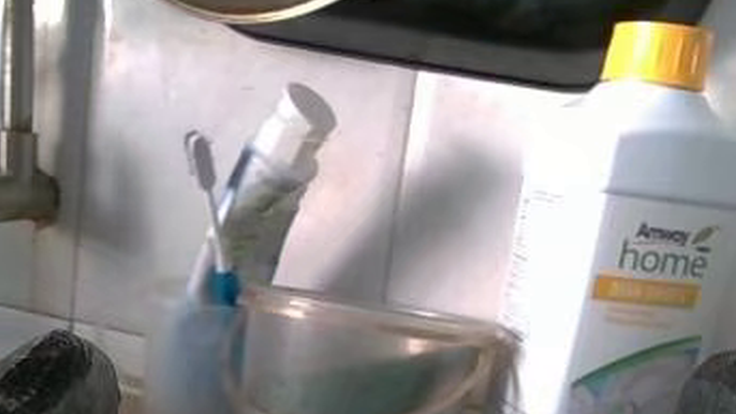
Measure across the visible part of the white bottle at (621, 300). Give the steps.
Physical size ~ 8.4 cm
Opposite edges: (509, 272), (711, 323)
Size in the image = sqrt((711 - 509)**2 + (323 - 272)**2) = 208 px
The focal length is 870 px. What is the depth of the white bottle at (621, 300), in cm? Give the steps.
Depth = focal length * physical size / size in the image = 870 * 8.4 / 208 = 35.1 cm
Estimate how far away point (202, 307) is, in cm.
42.1
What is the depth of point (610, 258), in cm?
32.7
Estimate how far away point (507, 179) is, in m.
0.432
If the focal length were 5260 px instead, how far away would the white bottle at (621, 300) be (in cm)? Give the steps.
Depth = focal length * physical size / size in the image = 5260 * 8.4 / 208 = 212.4 cm
